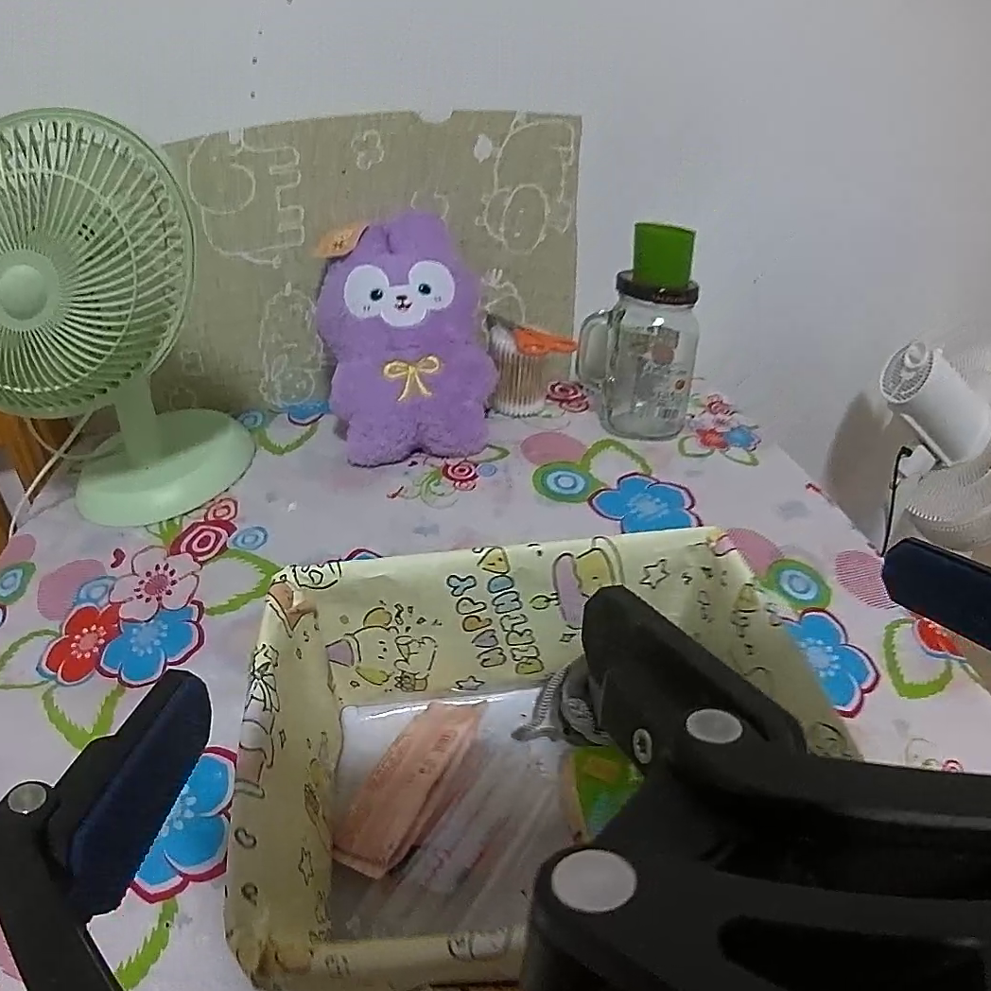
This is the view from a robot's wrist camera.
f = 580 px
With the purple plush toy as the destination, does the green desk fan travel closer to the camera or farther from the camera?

farther

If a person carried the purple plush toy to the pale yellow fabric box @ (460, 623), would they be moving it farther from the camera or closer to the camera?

closer

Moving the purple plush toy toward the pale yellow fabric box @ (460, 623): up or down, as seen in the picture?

down

